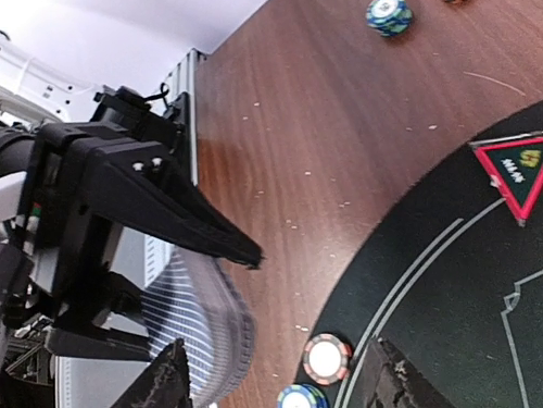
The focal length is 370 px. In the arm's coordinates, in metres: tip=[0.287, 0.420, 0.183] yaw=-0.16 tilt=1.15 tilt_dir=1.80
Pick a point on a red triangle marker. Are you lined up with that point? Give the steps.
Red triangle marker: pixel (517, 161)
Where the gripper would land, going straight down: (448, 355)
Offset right in the picture ≈ 0.077 m
Offset up in the picture ≈ 0.109 m
Picture right, in the arm's axes = (cos(yaw), sin(yaw)) = (cos(-0.16), sin(-0.16)) = (0.987, -0.159)
Picture up, in the arm's axes = (-sin(yaw), cos(yaw)) = (0.159, 0.987)
Move = offset right * picture right + offset up * picture up = 0.077 * (0.987, -0.159) + 0.109 * (0.159, 0.987) = (0.093, 0.095) m
Target = tip + move = (0.287, 0.420) + (0.093, 0.095) = (0.380, 0.515) m
Length of the move = sqrt(0.093^2 + 0.095^2) = 0.133 m
Lined up (within 0.02 m)? 0.133 >= 0.02, so no
